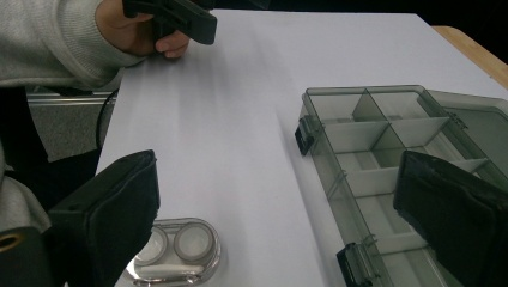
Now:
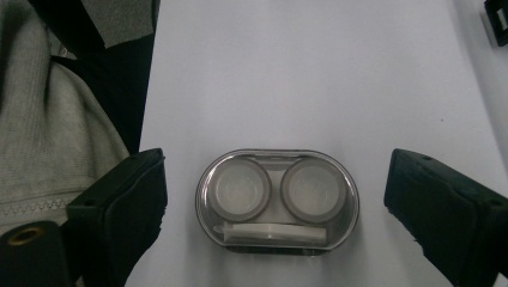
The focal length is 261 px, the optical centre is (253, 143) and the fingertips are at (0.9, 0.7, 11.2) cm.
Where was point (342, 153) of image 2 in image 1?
[212, 218]
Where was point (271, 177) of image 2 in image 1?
[168, 236]
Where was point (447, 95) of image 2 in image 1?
[279, 182]
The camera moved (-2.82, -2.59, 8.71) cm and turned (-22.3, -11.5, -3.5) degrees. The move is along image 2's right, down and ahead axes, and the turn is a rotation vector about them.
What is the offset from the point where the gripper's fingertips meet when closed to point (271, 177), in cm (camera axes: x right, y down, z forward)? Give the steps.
Same point in image 1: (168, 236)
Lens distortion: small
With the camera's turn undone = (168, 236) rotated by (22.3, 11.5, 3.5) degrees = (225, 126)
Shift in y = 126 - 177 = -51 px
Pixels from centre = 126 - 143 = -17 px
Depth = (focal length · move down - pixels from centre · move ahead) / shift = (261 · (-2.59) - (-17) · 8.71) / (-51) = (-675.99 - (-148.07)) / (-51) = -527.92 / (-51) = 10.4 cm
Right of the camera = (x - centre x) · depth / focal length = (271 - 253) · 10.4 / 261 = 0.7 cm
Down from the camera = (y - centre y) · depth / focal length = (177 - 143) · 10.4 / 261 = 1.4 cm
From the fingertips = (right, down, depth) - fingertips = (0.7, 1.4, 10.4) - (0.9, 0.7, 11.2) = (-0.2, 0.7, -0.8) cm
If I closed now, would that point be between the fingertips? yes
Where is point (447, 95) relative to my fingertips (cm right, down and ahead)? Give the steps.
Same point in image 1: (279, 182)
Lens distortion: small
With the camera's turn undone = (279, 182) rotated by (22.3, 11.5, 3.5) degrees = (336, 81)
Shift in x = 336 - 447 = -111 px
Pixels from centre = 336 - 253 = 83 px
Depth = (focal length · move right - pixels from centre · move ahead) / shift = (261 · (-2.82) - 83 · 8.71) / (-111) = (-736.02 - 722.93) / (-111) = -1458.95 / (-111) = 13.1 cm
Right of the camera = (x - centre x) · depth / focal length = (447 - 253) · 13.1 / 261 = 9.7 cm
Down from the camera = (y - centre y) · depth / focal length = (95 - 143) · 13.1 / 261 = -2.4 cm
From the fingertips = (right, down, depth) - fingertips = (9.7, -2.4, 13.1) - (0.9, 0.7, 11.2) = (8.8, -3.1, 1.9) cm
If I closed now, would that point be between the fingertips? no
